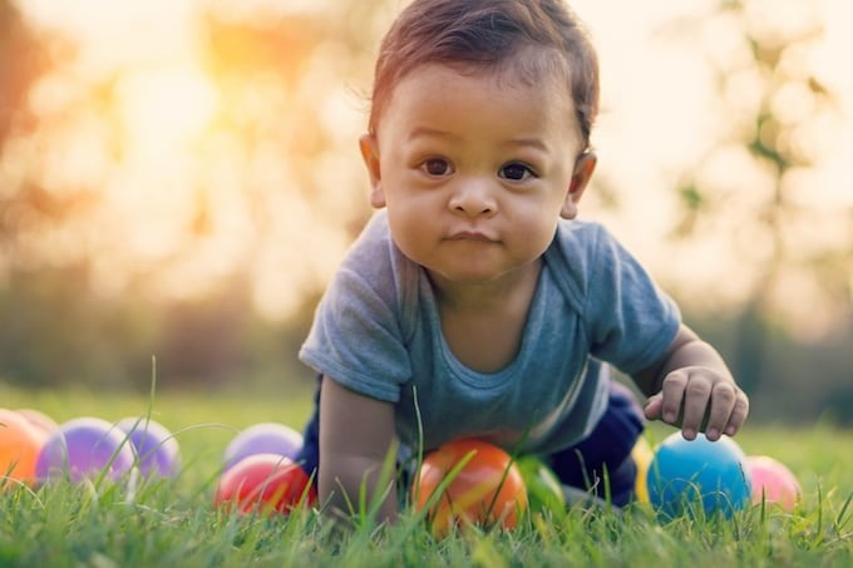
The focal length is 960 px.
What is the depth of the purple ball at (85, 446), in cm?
278.3
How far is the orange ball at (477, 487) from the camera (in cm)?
225.4
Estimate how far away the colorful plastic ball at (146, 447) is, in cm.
321.2
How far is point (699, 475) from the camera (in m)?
2.506
